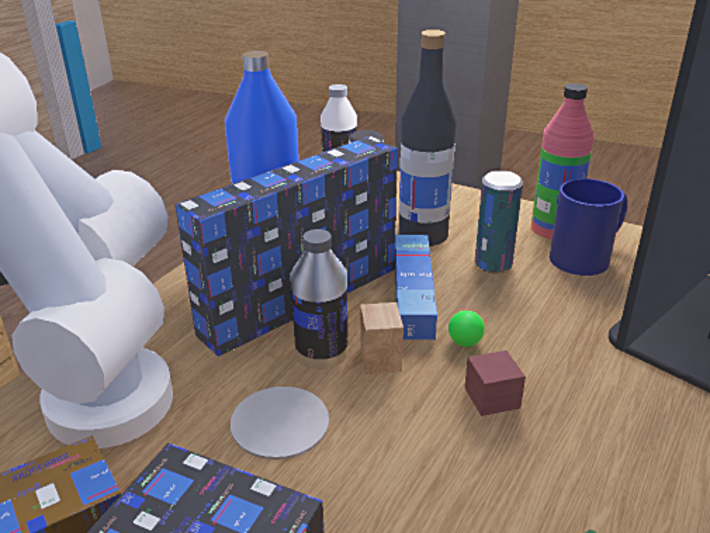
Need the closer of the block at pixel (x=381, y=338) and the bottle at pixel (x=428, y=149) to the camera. The block
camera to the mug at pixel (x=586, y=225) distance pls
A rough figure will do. 96 cm
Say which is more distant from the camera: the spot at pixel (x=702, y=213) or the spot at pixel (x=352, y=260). The spot at pixel (x=352, y=260)
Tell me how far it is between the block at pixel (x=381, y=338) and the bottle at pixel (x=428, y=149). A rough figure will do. 31 cm
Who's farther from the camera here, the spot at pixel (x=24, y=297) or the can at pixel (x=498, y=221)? The can at pixel (x=498, y=221)
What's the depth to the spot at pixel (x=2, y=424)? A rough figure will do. 76 cm
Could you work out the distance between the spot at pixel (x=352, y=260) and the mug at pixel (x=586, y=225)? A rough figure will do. 31 cm
